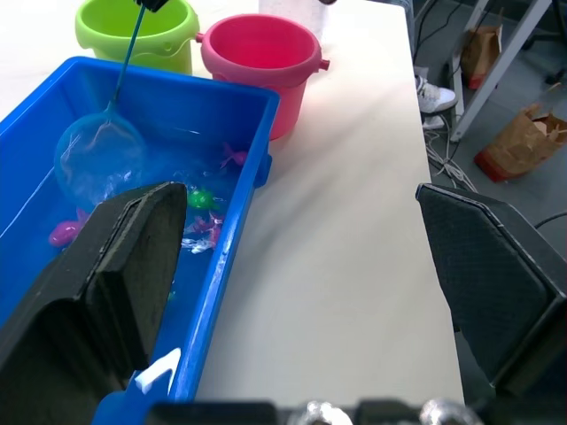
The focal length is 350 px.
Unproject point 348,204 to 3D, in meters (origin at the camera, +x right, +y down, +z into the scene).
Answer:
(0.056, -0.007, 0.294)

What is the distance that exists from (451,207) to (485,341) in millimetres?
30

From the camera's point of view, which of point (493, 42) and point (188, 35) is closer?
point (188, 35)

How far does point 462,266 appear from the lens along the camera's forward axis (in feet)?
0.249

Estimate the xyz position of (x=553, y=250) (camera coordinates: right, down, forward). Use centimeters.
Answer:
(4.8, 0.7, 6.1)

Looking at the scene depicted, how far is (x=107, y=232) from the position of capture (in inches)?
2.43

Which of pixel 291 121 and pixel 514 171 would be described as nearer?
pixel 291 121

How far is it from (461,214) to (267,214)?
0.677 feet

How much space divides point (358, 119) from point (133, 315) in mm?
353

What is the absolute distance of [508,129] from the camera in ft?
3.812

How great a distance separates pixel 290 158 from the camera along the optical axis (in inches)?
12.74

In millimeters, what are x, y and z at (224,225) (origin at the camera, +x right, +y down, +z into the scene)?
(-24, 5, 144)

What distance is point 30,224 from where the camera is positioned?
0.763ft

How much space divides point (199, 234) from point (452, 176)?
121.1cm

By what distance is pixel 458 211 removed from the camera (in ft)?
0.253

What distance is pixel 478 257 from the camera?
0.070 m

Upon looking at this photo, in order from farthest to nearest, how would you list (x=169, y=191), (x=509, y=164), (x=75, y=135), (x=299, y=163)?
(x=509, y=164) > (x=299, y=163) > (x=75, y=135) > (x=169, y=191)

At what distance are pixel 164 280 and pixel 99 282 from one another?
0.079ft

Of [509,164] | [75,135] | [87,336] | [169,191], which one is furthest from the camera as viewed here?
[509,164]

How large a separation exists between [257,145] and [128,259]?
0.168 metres

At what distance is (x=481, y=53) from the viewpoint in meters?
1.580

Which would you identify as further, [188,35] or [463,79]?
[463,79]

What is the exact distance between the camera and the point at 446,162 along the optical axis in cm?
127.8
